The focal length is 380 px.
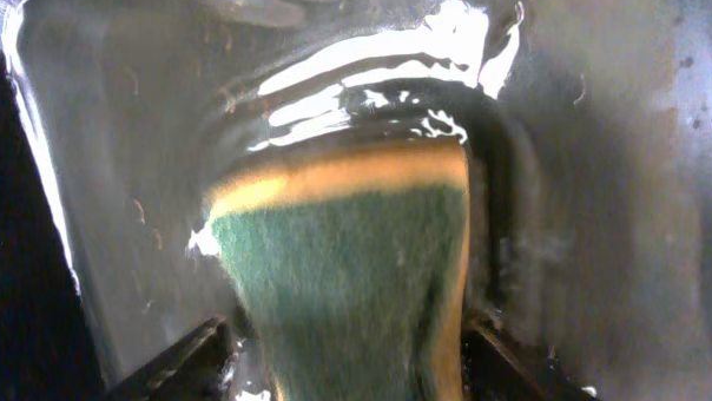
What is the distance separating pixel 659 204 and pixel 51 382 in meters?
0.16

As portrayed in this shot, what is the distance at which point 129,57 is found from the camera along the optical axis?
0.308 feet

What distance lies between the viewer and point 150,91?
0.10 metres

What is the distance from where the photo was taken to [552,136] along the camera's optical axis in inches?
3.37

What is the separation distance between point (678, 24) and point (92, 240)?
14.9 cm

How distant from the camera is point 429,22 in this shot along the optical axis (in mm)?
85

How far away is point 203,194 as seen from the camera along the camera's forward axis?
9.8 cm

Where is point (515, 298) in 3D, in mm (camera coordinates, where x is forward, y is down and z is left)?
(93, 24, -39)

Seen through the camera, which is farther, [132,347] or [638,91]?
[132,347]

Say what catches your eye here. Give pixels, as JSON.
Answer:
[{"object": "green-and-yellow sponge", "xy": [349, 270]}]

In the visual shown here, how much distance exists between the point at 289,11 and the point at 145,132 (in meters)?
0.05

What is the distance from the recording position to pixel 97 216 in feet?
0.34

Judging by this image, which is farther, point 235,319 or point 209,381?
point 235,319

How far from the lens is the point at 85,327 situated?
4.24 inches

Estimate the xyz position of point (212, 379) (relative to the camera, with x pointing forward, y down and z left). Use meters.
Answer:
(0.085, 0.040, 0.032)

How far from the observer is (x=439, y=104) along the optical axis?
8.7cm
